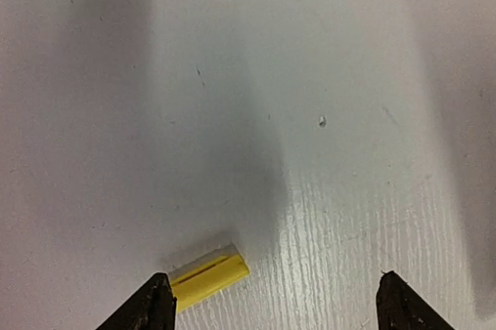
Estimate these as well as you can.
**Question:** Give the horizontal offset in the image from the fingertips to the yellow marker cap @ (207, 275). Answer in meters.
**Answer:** 0.033 meters left.

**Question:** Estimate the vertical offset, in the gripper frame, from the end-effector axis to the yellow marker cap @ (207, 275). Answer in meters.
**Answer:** 0.036 meters down.

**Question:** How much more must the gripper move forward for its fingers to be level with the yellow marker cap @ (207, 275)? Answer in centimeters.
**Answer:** About 3.2 centimeters.

